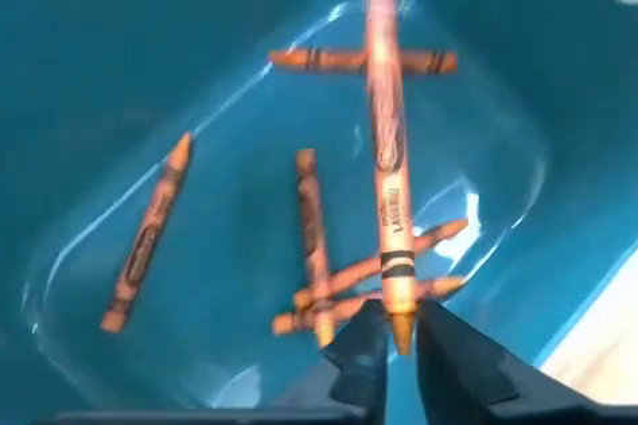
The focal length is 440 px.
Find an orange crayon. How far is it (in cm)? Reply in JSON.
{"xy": [132, 276], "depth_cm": 18.8}
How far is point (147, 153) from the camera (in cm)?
19.2
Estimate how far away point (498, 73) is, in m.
0.210
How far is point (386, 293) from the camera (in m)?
0.102
